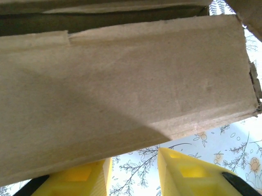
1. The gripper should point straight at the box at (123, 81). How far must it move in each in-plane direction? Round it.
The alignment correction needed for the box at (123, 81) in the end effector's frame is 0.01m left and 0.05m up.
